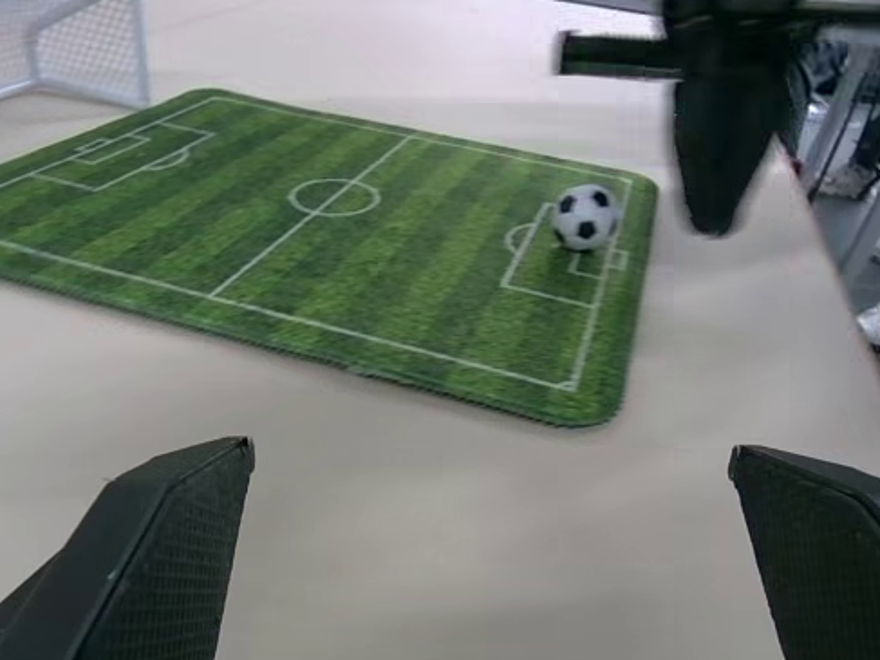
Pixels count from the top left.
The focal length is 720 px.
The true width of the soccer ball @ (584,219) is 0.02m.
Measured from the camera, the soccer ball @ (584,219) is 0.24m away.
